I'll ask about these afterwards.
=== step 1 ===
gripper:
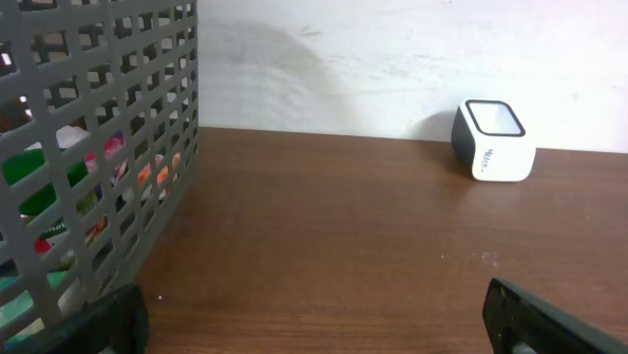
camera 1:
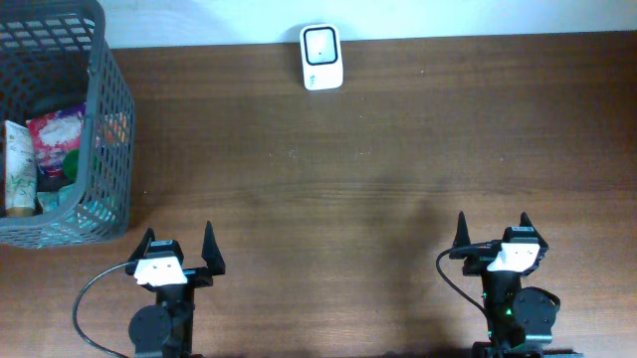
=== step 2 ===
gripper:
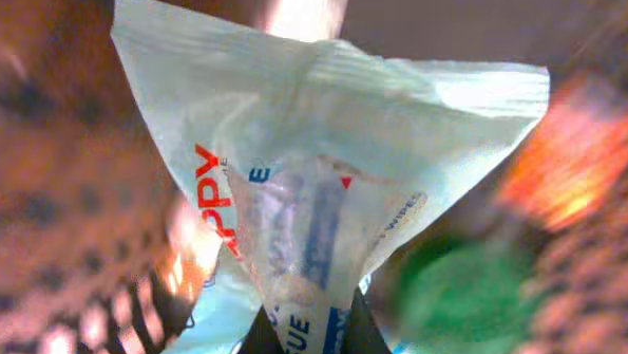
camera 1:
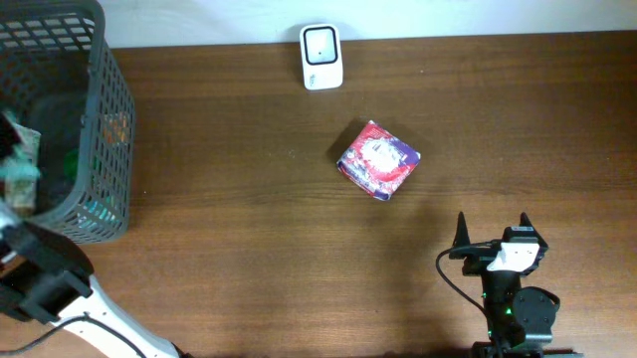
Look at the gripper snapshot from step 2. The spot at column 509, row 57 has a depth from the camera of 201mm.
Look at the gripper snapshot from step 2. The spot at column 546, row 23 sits 197mm from the camera.
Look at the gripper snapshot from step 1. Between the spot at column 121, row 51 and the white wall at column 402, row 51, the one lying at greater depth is the white wall at column 402, row 51.
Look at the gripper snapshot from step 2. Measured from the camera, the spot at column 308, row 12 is 202mm away.
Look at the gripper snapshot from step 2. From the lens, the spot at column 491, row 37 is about 200mm away.
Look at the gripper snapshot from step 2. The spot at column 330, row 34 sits 204mm from the camera.
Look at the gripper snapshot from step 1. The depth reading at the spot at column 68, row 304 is 205mm.
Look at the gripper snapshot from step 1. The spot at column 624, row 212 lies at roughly 448mm from the camera.
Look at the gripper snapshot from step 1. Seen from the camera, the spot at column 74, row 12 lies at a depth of 179mm.
